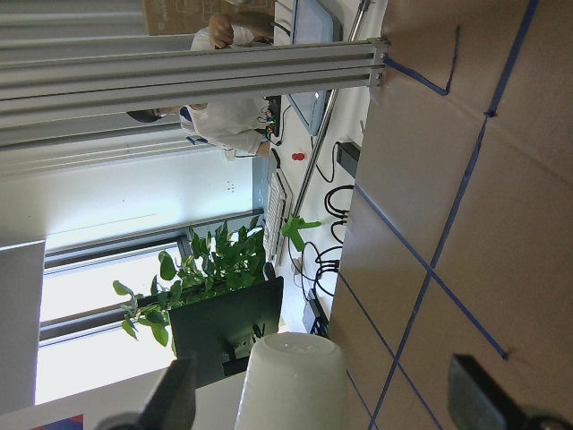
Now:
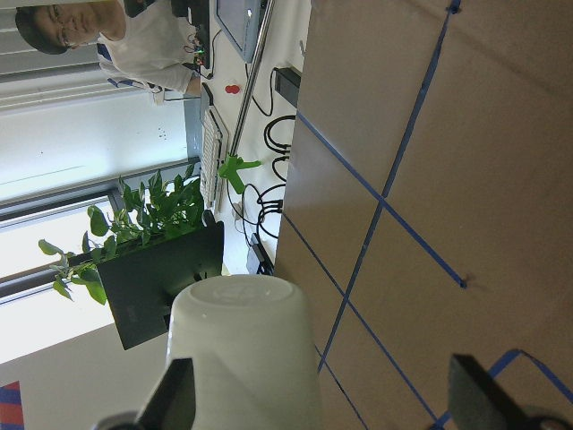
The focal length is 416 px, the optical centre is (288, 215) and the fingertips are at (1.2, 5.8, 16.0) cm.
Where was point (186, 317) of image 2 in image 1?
[261, 364]
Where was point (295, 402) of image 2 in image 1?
out of view
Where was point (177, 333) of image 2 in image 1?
[252, 377]
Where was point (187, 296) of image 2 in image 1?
[263, 345]
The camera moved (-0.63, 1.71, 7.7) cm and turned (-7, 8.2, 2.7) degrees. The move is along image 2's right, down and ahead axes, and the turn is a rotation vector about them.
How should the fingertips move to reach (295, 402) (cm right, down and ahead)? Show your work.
Match in image 1: out of view, so can't triangulate
Depth: about 18.1 cm
Right of the camera = (x - centre x) * depth / focal length = (295 - 288) * 18.1 / 416 = 0.3 cm
Down from the camera = (y - centre y) * depth / focal length = (402 - 215) * 18.1 / 416 = 8.1 cm
Offset = (right, down, depth) - fingertips = (0.3, 8.1, 18.1) - (1.2, 5.8, 16.0) = (-0.9, 2.3, 2.1) cm
Between the fingers? no
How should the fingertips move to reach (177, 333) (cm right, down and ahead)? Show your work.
Match in image 1: (252, 377)
Lens distortion: small
Corrected for the turn = (252, 377) rotated by (7, -8.2, -2.7) degrees = (200, 326)
Parallax in x = 200 - 177 = 23 px
Pixels from centre = 200 - 288 = -88 px
Depth = (focal length * move right - pixels from centre * move ahead) / parallax = (416 * (-0.63) - (-88) * 7.7) / 23 = (-262.08 - (-677.6)) / 23 = 415.52 / 23 = 18.1 cm
Right of the camera = (x - centre x) * depth / focal length = (177 - 288) * 18.1 / 416 = -4.8 cm
Down from the camera = (y - centre y) * depth / focal length = (333 - 215) * 18.1 / 416 = 5.1 cm
Offset = (right, down, depth) - fingertips = (-4.8, 5.1, 18.1) - (1.2, 5.8, 16.0) = (-6.0, -0.7, 2.1) cm
Between the fingers? no
